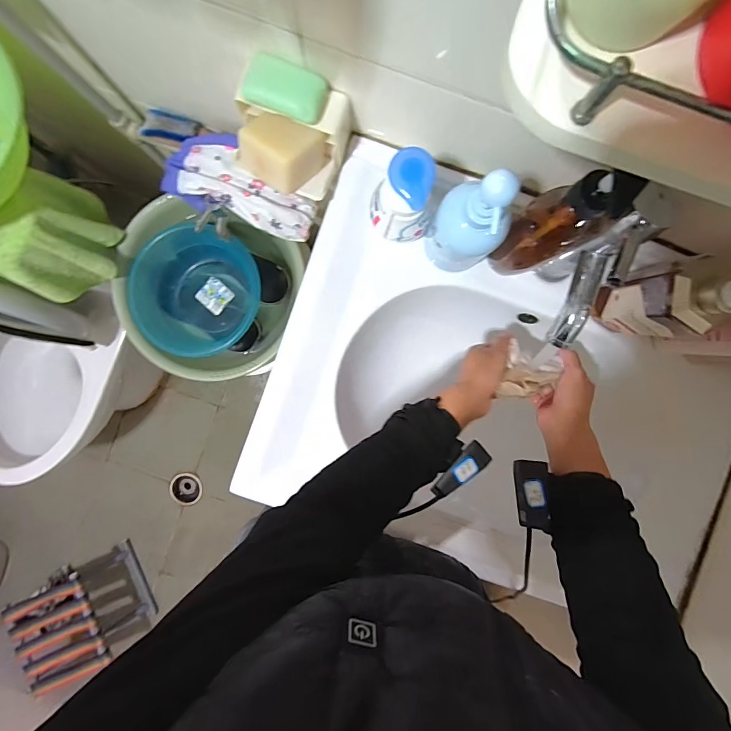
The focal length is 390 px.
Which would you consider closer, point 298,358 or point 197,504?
point 298,358

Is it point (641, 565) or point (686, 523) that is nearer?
point (641, 565)

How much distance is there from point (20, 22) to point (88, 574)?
156.7cm

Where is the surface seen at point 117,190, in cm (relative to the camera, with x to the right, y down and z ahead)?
(-76.0, -53.4, 120.2)

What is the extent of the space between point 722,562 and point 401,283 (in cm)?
53.7

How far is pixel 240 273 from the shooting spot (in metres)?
0.77

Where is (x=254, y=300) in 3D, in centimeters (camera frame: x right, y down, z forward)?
(-19.9, -11.7, 70.1)

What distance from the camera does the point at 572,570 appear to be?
388 mm

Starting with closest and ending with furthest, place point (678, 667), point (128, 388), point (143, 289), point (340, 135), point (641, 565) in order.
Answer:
point (678, 667) → point (641, 565) → point (340, 135) → point (143, 289) → point (128, 388)

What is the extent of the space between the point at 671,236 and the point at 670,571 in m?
0.46

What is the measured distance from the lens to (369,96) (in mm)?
482

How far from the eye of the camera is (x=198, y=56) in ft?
1.77

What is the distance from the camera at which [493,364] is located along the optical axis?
45.7 centimetres

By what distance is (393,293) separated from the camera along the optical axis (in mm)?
542

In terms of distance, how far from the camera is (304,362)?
1.694 ft

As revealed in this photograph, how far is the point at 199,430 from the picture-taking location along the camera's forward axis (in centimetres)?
138.5

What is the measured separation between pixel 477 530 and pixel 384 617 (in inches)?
13.68

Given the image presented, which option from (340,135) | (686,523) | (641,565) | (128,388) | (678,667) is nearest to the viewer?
(678,667)

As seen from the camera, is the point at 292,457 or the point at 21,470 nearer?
the point at 292,457

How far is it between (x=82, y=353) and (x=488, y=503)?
36.83 inches

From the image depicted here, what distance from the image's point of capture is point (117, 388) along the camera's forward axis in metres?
1.00

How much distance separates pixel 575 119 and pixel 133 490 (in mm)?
1651

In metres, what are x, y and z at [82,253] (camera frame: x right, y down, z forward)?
(-0.478, -0.190, 0.664)
